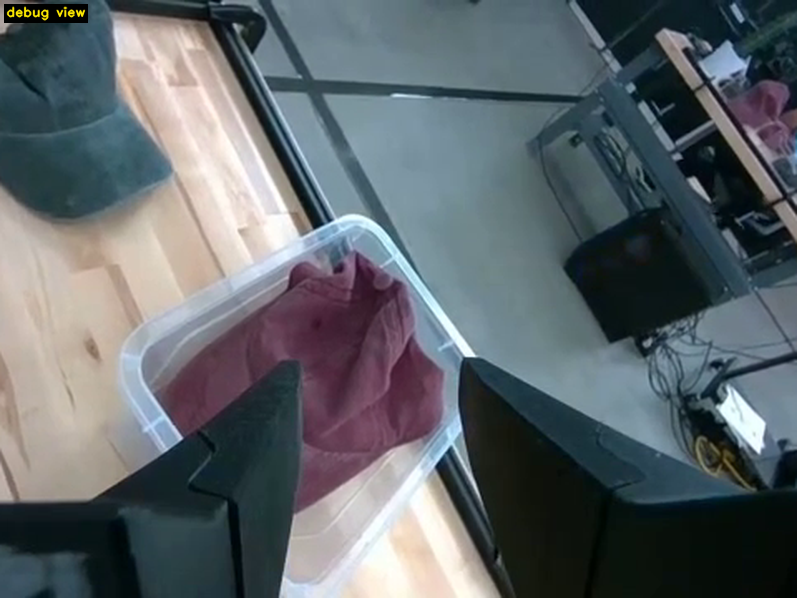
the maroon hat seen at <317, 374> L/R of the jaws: left
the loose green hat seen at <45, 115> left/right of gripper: left
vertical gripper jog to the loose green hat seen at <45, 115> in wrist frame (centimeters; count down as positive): -3.9
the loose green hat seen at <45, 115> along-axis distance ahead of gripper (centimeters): 36.5
